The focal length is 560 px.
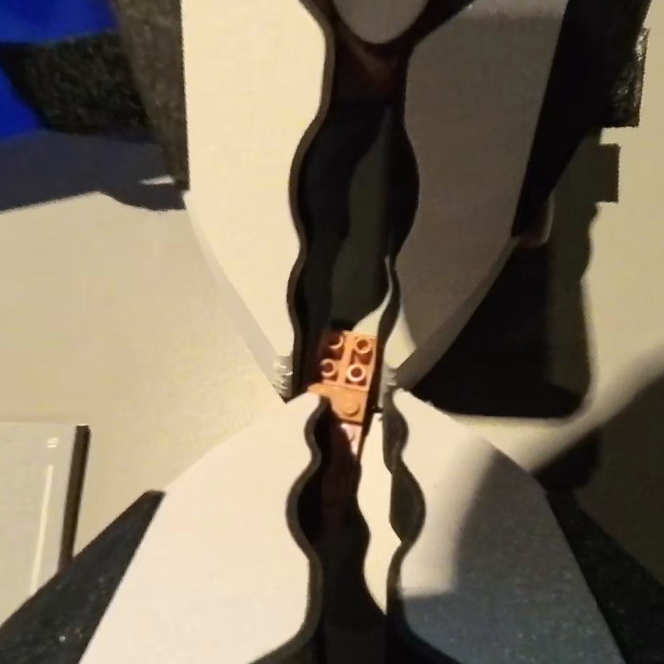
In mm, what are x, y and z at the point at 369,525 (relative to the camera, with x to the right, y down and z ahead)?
(11, 53, 143)

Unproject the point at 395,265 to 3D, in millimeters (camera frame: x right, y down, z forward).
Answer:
(15, -13, 128)

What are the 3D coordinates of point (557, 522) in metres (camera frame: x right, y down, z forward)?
(0.036, 0.030, 0.082)

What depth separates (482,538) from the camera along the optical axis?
79mm

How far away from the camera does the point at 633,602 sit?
6.7cm

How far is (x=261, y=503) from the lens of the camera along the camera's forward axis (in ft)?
0.29

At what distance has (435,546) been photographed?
0.08 m

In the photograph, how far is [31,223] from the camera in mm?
199

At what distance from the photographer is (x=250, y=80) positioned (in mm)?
119

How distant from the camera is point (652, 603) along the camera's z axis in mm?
67

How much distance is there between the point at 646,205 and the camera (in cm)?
17.2

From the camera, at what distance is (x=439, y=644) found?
6.2 cm
